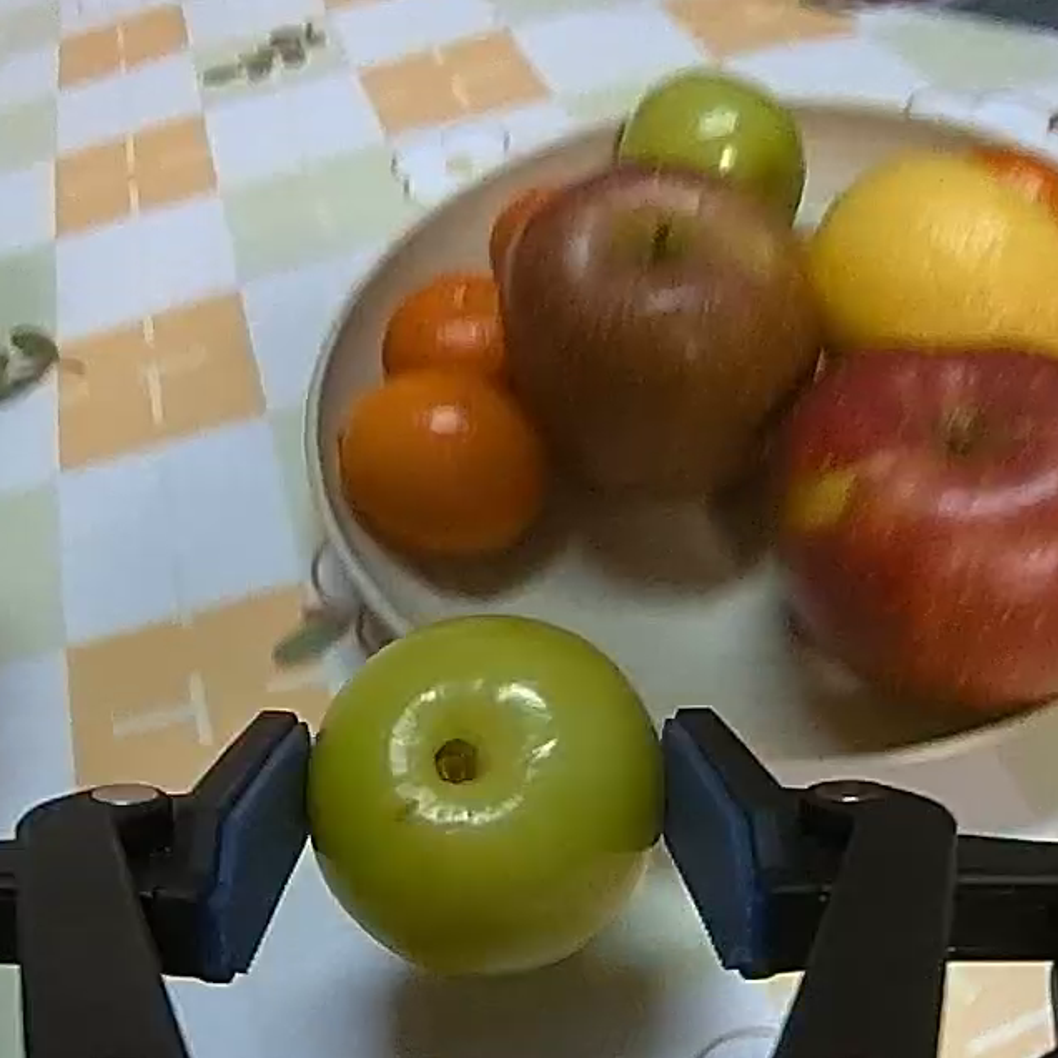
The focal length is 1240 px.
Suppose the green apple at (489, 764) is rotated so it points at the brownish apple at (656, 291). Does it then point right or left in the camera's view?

Right.

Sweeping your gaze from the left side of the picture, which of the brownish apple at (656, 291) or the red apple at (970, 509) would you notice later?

The red apple.

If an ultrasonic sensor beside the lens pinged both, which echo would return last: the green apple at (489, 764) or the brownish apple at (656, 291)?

The brownish apple.

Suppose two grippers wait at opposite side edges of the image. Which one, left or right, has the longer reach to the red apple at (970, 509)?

Left.

